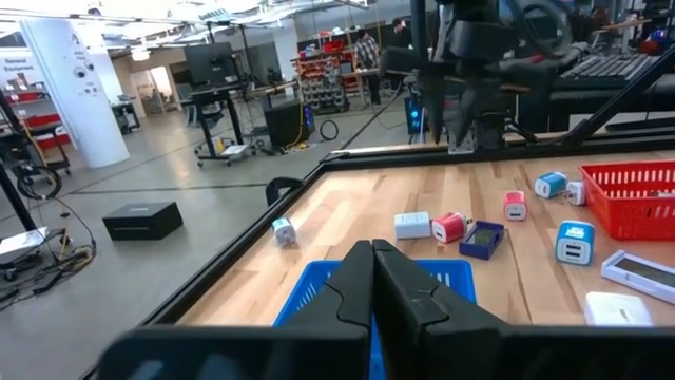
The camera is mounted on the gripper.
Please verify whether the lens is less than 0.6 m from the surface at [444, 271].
Yes

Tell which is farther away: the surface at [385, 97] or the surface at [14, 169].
The surface at [385, 97]

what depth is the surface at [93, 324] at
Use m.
Approximately 1.77 m

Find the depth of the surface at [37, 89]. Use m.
Approximately 4.53 m

